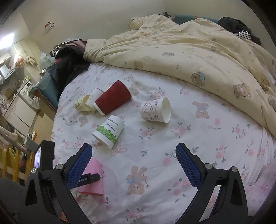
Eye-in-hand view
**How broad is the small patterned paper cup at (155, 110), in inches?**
2.3 in

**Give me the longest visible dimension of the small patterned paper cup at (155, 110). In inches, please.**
3.5 in

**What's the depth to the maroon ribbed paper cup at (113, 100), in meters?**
0.359 m

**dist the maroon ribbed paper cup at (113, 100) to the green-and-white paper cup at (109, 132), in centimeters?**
13.1 cm

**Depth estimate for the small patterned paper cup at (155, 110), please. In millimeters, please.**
266 mm

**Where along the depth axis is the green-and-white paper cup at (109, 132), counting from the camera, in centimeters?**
27.0 cm

